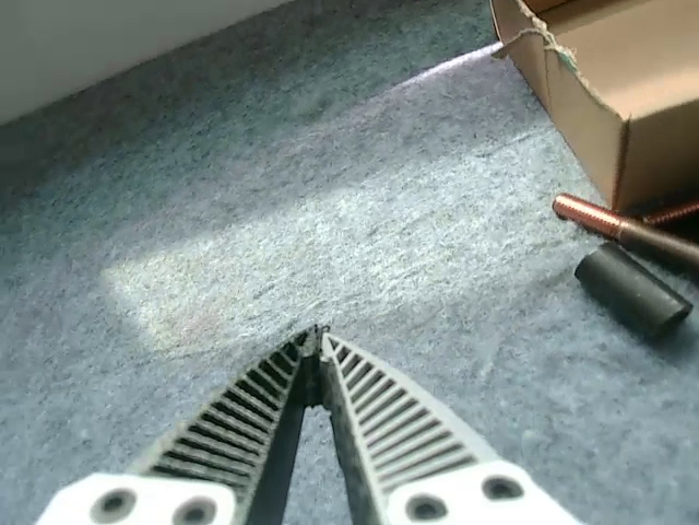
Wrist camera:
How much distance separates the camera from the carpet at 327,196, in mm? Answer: 263
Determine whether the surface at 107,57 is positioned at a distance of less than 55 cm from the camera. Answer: yes
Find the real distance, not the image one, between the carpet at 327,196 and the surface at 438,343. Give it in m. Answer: 0.107
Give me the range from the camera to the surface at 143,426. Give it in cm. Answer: 22.7
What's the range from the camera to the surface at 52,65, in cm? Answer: 43.2
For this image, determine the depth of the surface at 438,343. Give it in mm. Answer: 195
